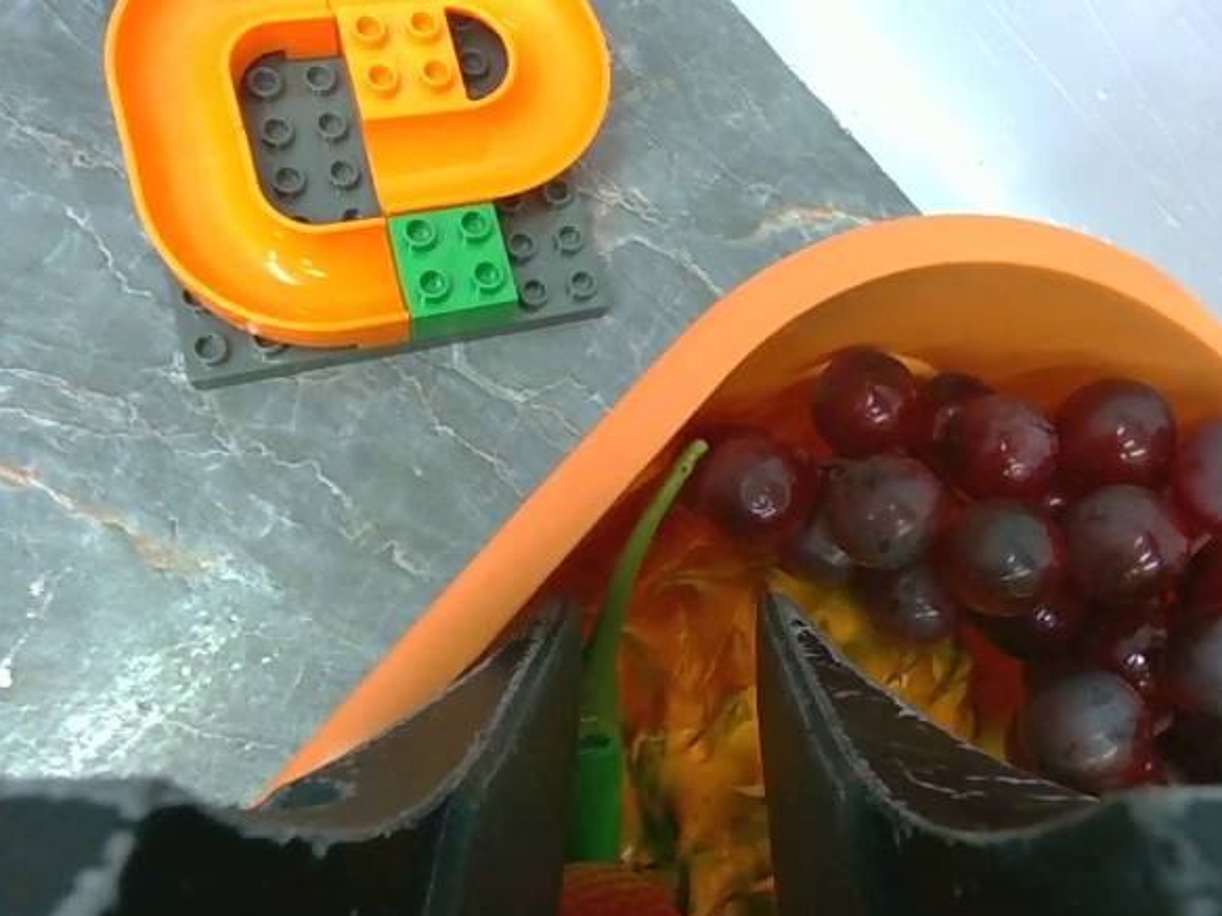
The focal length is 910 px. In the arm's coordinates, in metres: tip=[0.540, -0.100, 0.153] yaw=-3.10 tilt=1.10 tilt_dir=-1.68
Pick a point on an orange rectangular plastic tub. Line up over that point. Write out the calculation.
Orange rectangular plastic tub: pixel (1000, 298)
Going straight down, the gripper lands at: (618, 631)
Error right in the image ≈ 0.053 m
Error up in the image ≈ 0.053 m
Image right, in the arm's axes = (cos(yaw), sin(yaw)) = (cos(-3.10), sin(-3.10)) = (-0.999, -0.042)
Image up, in the arm's axes = (-sin(yaw), cos(yaw)) = (0.042, -0.999)
Move = error right × image right + error up × image up = 0.053 × (-0.999, -0.042) + 0.053 × (0.042, -0.999) = (-0.051, -0.055) m
Goal = tip + move = (0.540, -0.100) + (-0.051, -0.055) = (0.489, -0.155) m
Length of the move = √((-0.051)² + (-0.055)²) = 0.075 m
Already lined up (within 0.02 m)? 0.075 ≥ 0.02, so no
